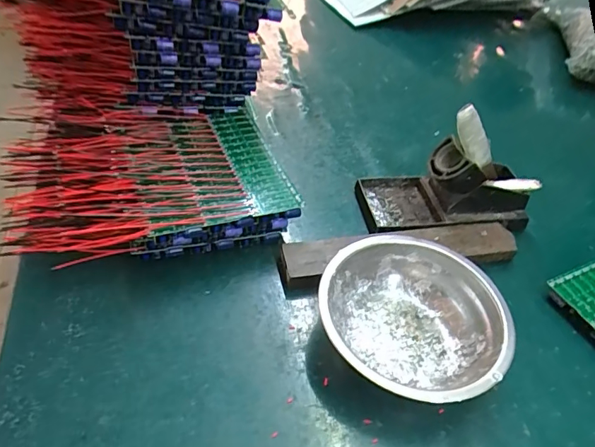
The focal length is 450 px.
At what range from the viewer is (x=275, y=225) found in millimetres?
377

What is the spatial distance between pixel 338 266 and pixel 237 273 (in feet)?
0.282

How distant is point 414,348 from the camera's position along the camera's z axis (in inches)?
12.87

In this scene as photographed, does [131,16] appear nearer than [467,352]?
No

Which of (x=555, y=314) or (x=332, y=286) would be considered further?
(x=555, y=314)

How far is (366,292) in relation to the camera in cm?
35.3

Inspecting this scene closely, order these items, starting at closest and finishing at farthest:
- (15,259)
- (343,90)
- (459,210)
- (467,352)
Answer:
1. (467,352)
2. (459,210)
3. (343,90)
4. (15,259)

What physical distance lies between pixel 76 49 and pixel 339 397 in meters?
0.369

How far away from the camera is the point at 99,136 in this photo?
380mm

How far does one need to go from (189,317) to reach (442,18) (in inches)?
28.80

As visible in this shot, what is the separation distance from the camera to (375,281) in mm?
357

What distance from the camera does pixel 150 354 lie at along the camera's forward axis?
0.308m

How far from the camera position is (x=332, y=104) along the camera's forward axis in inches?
22.10

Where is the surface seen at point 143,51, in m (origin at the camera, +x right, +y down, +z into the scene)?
(-0.137, -0.153, 0.406)

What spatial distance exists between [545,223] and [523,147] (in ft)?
0.466

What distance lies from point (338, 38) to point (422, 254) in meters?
0.451

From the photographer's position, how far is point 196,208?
0.346 metres

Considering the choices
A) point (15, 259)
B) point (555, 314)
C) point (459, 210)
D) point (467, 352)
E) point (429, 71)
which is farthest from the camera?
point (15, 259)

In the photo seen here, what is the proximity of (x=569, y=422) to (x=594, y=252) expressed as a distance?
174 mm

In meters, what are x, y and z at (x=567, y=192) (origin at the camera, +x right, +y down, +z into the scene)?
(0.284, -0.033, 0.477)

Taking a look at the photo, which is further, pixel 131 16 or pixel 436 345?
pixel 131 16

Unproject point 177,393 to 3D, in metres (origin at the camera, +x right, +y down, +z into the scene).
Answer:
(-0.077, 0.109, 0.290)

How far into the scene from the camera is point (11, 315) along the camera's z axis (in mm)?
318
